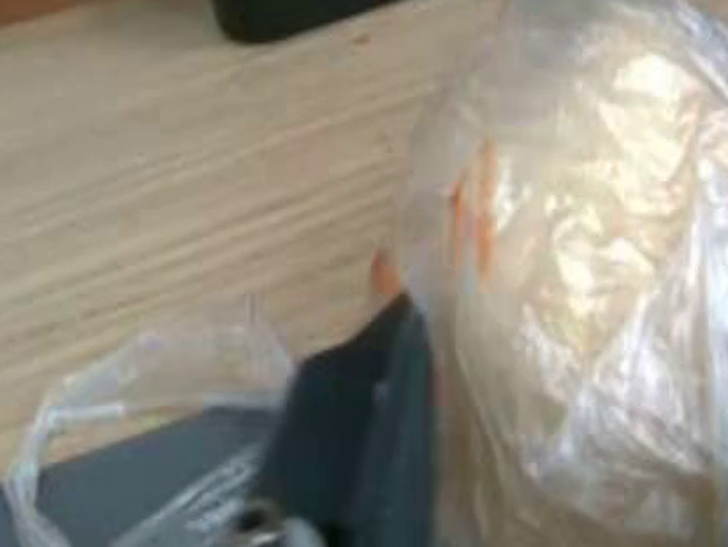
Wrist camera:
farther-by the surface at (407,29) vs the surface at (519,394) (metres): 0.17
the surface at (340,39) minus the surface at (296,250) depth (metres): 0.06
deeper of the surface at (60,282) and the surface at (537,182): surface at (60,282)
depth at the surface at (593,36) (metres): 0.12
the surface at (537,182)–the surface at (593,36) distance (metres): 0.02
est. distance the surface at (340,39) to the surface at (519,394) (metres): 0.19
